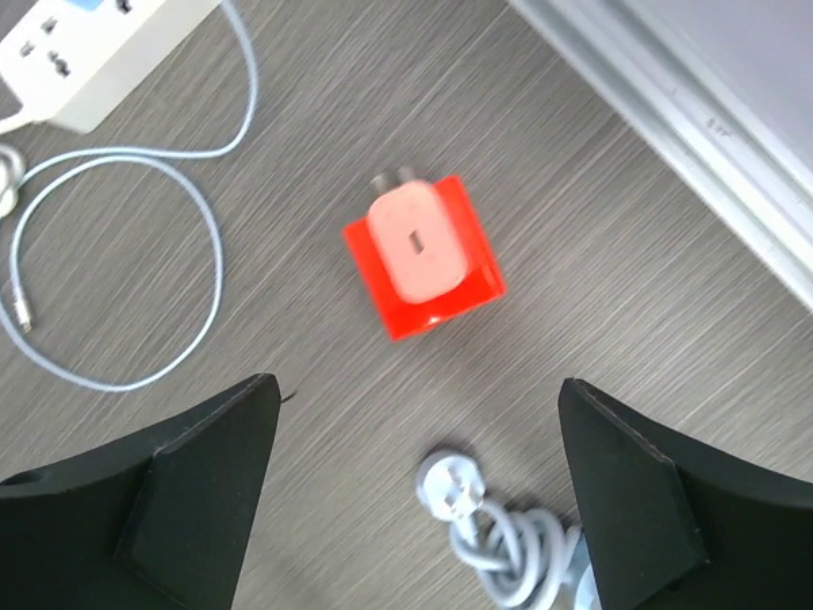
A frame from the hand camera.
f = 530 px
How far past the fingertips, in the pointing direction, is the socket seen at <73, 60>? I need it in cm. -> 21.3 cm more.
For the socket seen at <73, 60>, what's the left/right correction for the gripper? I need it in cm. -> 19.2 cm to the left, roughly.
